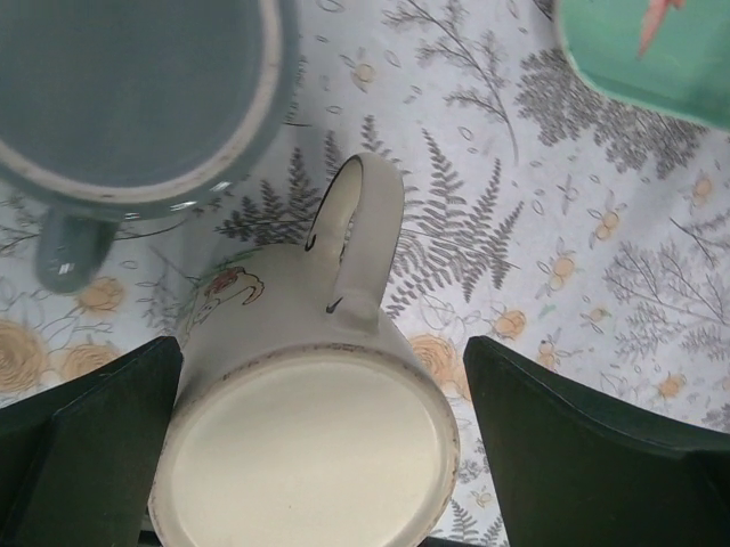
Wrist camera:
the green tray near (x=698, y=79) lateral position vs fingertips (centimetres; positive means right): 19
the handle near (x=76, y=238) separation from fingertips (centimetres): 9
TCP to the green tray near (x=698, y=79) along tool axis (centimetres): 16
